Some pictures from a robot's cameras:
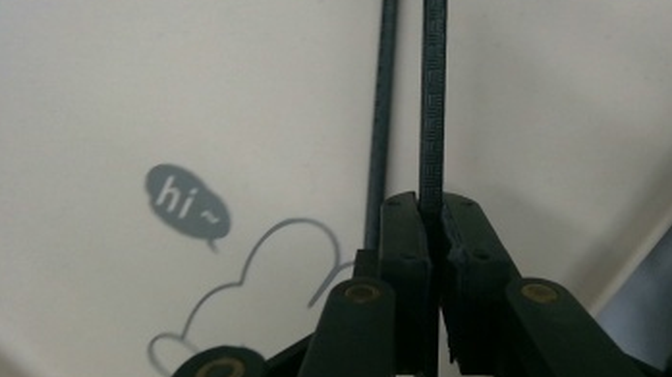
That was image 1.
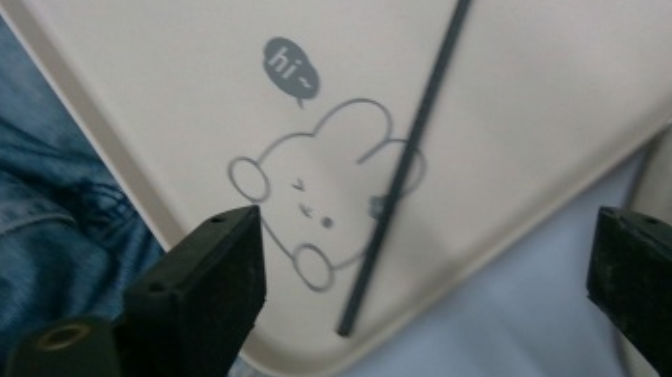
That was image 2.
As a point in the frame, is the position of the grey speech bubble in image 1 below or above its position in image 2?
below

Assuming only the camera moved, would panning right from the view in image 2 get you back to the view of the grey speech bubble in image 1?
yes

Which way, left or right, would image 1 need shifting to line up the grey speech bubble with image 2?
right

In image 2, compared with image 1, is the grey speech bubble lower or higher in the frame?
higher

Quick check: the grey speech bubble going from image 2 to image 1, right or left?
left

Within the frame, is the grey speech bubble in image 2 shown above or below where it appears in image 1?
above

